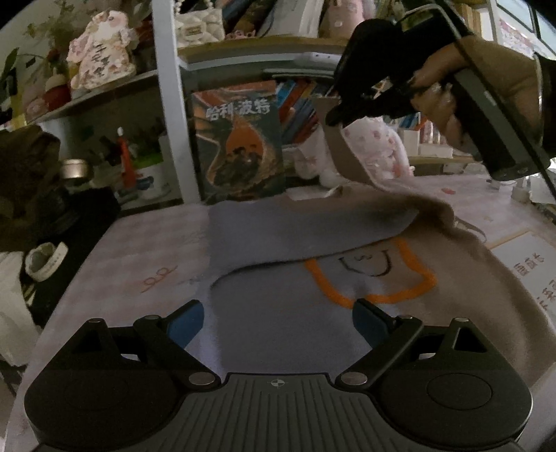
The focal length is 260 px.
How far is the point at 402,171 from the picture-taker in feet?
1.59

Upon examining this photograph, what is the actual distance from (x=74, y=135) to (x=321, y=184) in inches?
29.82

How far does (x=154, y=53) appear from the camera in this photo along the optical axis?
428 millimetres

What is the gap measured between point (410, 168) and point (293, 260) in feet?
1.18

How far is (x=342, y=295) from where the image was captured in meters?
0.25

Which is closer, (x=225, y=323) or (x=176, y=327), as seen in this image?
(x=176, y=327)

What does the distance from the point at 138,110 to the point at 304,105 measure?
482mm

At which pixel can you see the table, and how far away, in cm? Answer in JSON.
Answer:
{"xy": [139, 250], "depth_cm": 37.9}

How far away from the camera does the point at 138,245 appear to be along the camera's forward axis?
39.3cm

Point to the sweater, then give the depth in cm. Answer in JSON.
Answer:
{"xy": [278, 222], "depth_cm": 38.6}

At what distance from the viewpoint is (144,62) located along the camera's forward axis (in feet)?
1.39

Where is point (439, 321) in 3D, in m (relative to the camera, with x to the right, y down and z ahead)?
(0.153, 0.077, 0.206)

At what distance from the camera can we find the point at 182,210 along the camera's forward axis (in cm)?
49.5

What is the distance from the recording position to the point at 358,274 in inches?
10.99

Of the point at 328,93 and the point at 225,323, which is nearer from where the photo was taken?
the point at 225,323

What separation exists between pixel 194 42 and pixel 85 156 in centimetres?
49.3

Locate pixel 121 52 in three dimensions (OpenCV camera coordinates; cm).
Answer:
(-31.6, -37.7, 34.6)

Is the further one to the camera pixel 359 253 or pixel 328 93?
pixel 328 93

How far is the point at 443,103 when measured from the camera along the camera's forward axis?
0.516 feet
